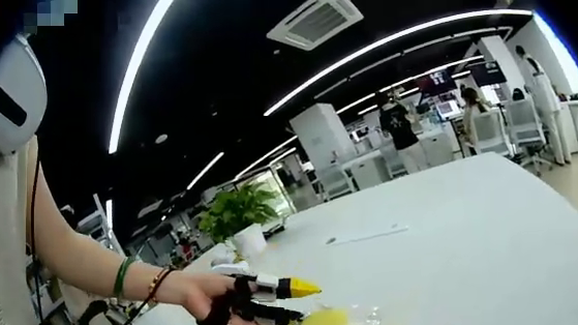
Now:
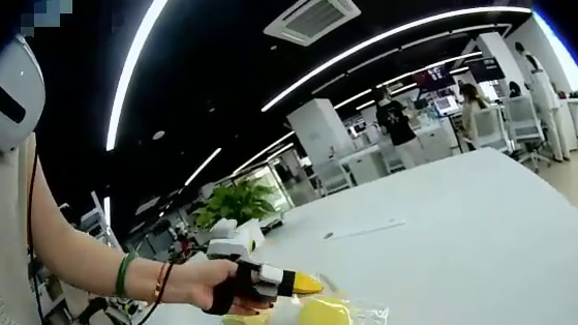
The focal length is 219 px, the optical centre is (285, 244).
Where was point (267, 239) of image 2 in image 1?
[269, 244]
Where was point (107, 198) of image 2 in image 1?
[109, 201]
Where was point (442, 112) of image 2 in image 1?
[443, 116]
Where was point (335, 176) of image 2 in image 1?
[337, 181]
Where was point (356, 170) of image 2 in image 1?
[358, 175]
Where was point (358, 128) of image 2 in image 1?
[360, 133]
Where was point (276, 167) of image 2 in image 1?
[278, 171]
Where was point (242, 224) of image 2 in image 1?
[244, 228]
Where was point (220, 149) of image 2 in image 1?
[223, 153]
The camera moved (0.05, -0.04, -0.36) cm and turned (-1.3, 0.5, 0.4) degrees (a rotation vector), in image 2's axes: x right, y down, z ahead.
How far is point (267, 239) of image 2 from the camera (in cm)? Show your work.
In image 1: (269, 244)
Lens distortion: small
Corrected for the turn = (269, 244) rotated by (1.3, -0.5, -0.4) degrees = (267, 239)
Shift in x = 267 - 267 = 0 px, too small to triangulate
Estimated depth ≈ 105.8 cm
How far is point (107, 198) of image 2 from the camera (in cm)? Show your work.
In image 1: (109, 201)
Lens distortion: too large to triangulate
Estimated depth ≈ 340.2 cm
